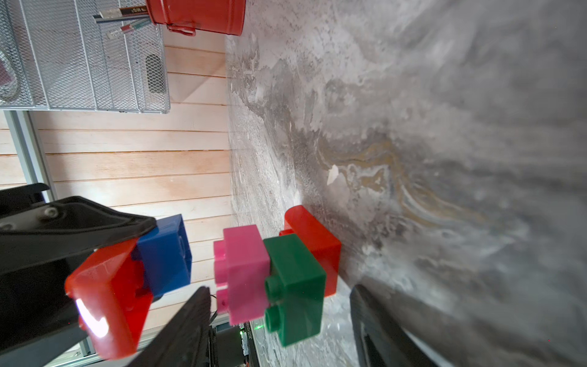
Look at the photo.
[INFO] distance, fingertips to the pink brick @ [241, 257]: 27 millimeters
